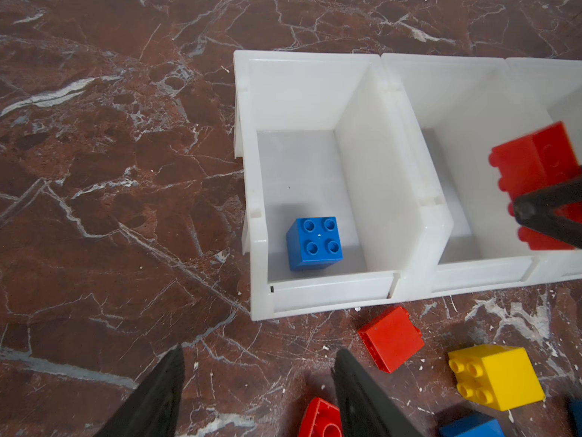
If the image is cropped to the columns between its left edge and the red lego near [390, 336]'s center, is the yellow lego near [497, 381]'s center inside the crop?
no
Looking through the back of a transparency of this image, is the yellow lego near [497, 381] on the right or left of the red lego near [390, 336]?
left
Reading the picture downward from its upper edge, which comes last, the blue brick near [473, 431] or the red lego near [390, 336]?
the blue brick
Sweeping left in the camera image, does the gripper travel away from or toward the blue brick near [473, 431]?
away from
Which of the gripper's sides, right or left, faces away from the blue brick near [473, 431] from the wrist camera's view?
left
